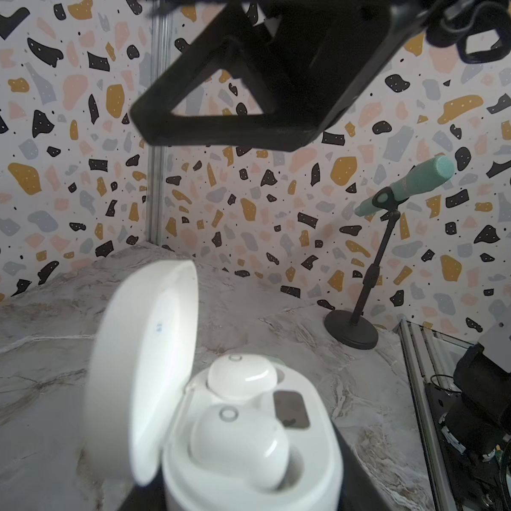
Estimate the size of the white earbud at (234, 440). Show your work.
True size ≈ 2.2 cm
Opposite edges: (194, 425), (288, 461)
Size in the image = sqrt((288 - 194)^2 + (461 - 425)^2) = 101 px
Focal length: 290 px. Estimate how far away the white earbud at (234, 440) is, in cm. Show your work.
Distance = focal length * true size / size in the image = 290 * 2.2 / 101 = 6.3 cm
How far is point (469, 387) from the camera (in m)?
0.380
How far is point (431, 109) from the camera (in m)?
0.579
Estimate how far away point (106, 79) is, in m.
0.588
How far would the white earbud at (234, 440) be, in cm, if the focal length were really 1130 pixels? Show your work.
Distance = focal length * true size / size in the image = 1130 * 2.2 / 101 = 24.6 cm
